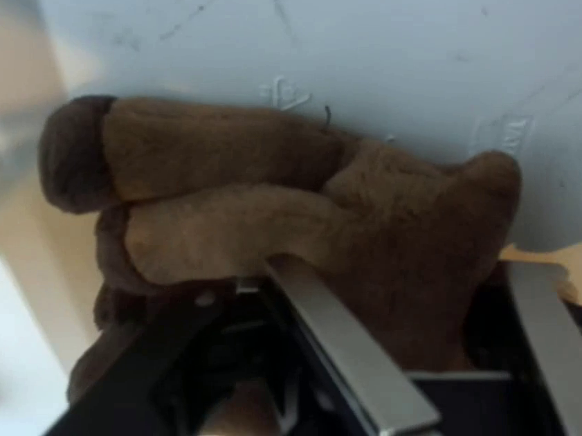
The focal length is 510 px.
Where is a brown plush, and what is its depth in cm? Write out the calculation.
Location: (223, 185)
Edge pixels: (98, 222), (500, 247)
Apparent size = sqrt((500 - 98)**2 + (247 - 222)**2) = 403 px
Actual size ~ 10.3 cm
Depth = focal length * actual size / apparent size = 510 * 10.3 / 403 = 13.0 cm
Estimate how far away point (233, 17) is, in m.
0.13
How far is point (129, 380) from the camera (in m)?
0.09
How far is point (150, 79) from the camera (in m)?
0.14
